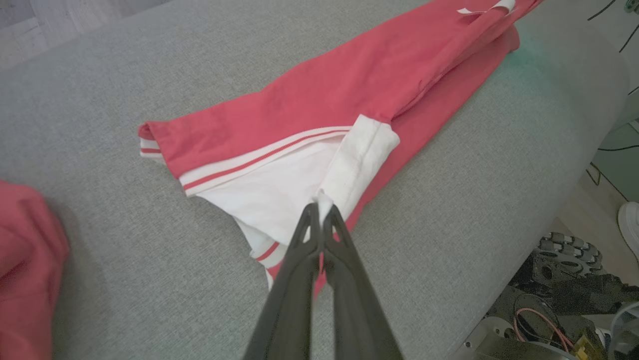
(1) Which of the spot at pixel (73, 216) and the spot at pixel (543, 134) is at the greater distance from the camera?
Solution: spot at pixel (543, 134)
(2) How much more depth does the spot at pixel (143, 22) have than the spot at pixel (445, 257)? I need it in centimeters. Roughly is fine.
Solution: 4
(3) What's the range from the camera to the spot at pixel (382, 15)? I need it in centimeters. Roughly is fine.
Solution: 29
